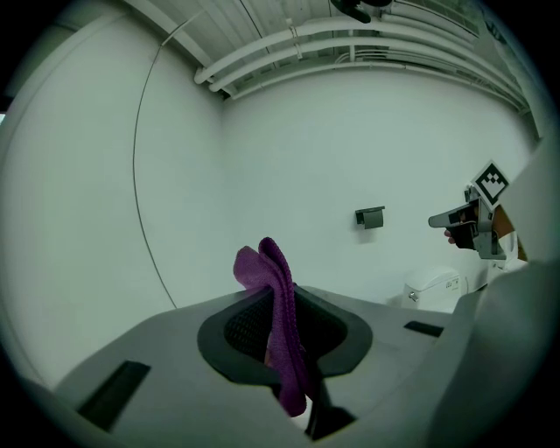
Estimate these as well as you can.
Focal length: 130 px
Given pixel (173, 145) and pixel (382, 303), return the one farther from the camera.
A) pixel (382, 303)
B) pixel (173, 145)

A)

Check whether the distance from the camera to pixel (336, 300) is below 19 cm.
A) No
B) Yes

B)

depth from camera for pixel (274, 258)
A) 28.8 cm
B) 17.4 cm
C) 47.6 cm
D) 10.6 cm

D)

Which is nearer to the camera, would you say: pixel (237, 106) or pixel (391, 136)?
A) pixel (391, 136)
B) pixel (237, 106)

A)

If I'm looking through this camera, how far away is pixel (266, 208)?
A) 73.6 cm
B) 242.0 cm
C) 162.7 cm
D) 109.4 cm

D)

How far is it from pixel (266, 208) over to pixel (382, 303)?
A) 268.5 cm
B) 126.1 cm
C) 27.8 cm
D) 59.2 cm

B)

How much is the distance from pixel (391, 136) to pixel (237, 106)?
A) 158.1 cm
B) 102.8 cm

A)

